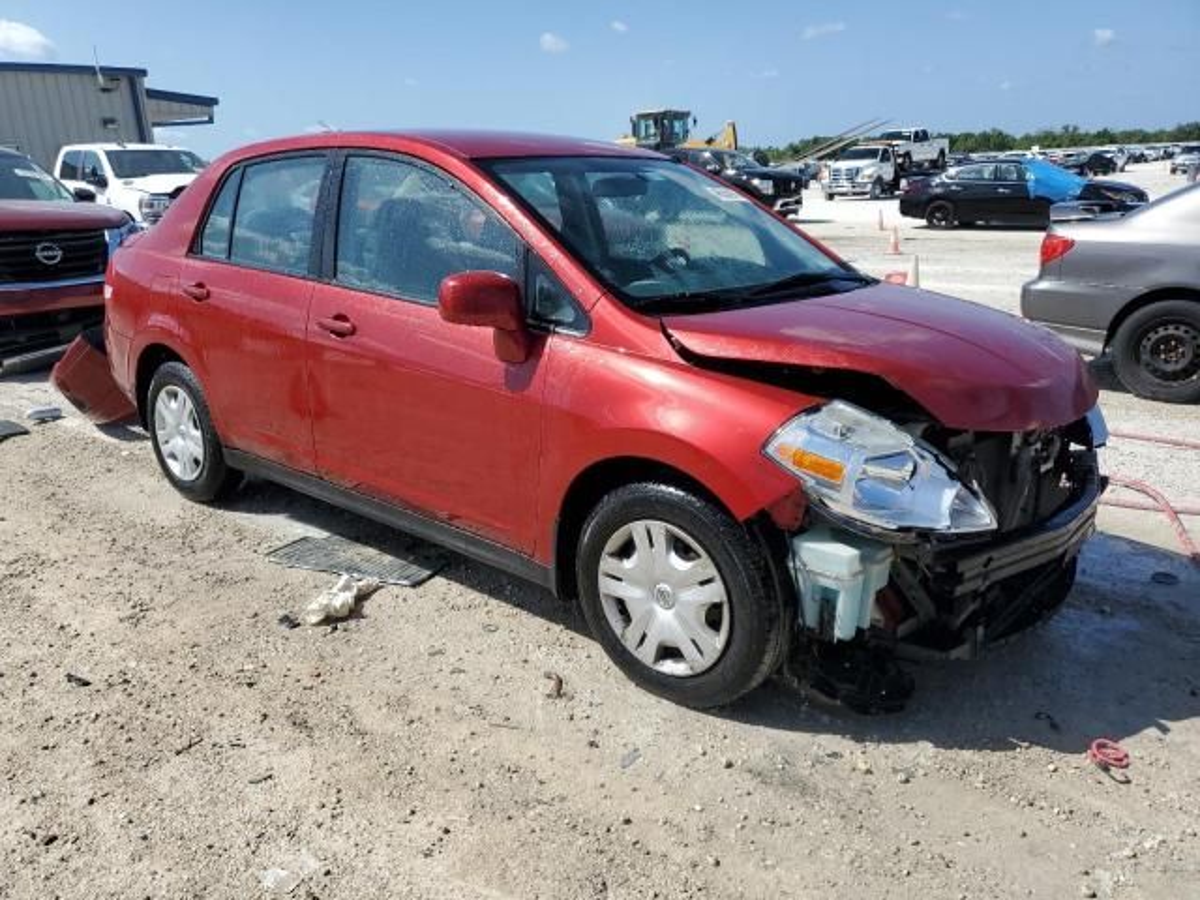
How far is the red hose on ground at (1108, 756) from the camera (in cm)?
294.5
